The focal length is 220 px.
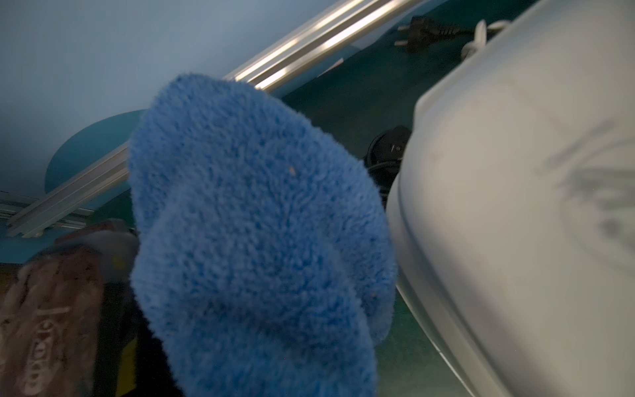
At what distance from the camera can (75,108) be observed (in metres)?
0.321

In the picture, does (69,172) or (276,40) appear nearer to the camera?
(276,40)

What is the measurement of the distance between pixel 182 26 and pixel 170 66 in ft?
0.188

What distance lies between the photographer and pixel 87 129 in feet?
1.143

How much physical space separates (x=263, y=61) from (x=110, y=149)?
1.003 feet

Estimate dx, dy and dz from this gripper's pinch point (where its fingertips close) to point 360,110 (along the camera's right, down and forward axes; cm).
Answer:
(6.3, -16.9, 20.8)

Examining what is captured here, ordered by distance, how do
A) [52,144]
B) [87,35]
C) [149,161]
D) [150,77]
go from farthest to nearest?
[52,144] > [150,77] > [87,35] > [149,161]

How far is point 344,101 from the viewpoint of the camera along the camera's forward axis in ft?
1.033

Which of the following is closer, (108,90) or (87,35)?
(87,35)

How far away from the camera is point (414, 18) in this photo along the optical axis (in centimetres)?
27.9

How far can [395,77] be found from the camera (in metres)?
0.291

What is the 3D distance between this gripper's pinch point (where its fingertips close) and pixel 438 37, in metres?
0.340

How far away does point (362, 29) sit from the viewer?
274 millimetres

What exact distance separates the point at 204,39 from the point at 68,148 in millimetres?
300

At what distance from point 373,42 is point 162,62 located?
28.8cm

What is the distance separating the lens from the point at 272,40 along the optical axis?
0.299 meters

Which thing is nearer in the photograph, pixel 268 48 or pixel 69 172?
pixel 268 48

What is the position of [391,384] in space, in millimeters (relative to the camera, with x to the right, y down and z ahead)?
(81, 181, 237)

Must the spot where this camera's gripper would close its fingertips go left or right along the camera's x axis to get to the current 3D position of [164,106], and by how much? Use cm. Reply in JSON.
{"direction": "left", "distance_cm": 4.0}

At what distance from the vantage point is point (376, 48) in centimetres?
30.7

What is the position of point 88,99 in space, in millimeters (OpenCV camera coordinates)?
(-321, -138, 314)

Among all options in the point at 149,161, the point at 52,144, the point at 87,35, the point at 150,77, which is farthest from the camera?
the point at 52,144

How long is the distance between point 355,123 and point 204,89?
269 millimetres

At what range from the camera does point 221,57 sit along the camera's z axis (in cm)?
30.5

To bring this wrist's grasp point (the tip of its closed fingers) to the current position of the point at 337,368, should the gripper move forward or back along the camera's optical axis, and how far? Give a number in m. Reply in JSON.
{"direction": "back", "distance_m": 0.041}

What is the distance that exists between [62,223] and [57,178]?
0.092 meters

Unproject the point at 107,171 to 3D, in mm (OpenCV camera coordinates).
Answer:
(-344, -49, 367)
